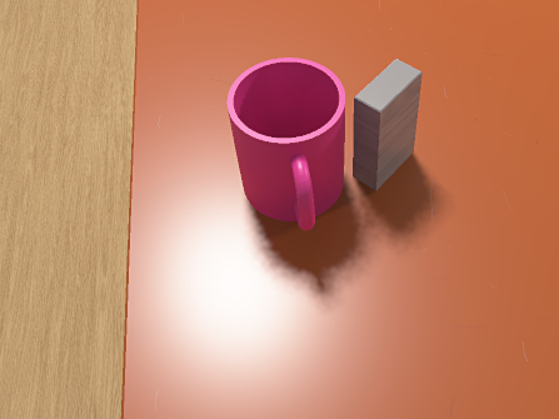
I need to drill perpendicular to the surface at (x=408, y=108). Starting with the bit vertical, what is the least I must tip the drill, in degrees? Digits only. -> 90
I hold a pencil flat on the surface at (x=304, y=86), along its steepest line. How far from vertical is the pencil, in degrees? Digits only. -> 1
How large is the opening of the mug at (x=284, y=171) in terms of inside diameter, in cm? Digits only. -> 6.7
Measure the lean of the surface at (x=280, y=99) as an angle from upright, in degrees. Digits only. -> 1
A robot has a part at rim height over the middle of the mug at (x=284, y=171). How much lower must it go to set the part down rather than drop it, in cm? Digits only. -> 7.9
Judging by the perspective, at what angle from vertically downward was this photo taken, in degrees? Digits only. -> 36
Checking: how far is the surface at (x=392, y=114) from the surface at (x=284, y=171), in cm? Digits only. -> 7.9
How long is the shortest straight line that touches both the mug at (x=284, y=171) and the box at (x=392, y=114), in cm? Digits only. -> 0.5
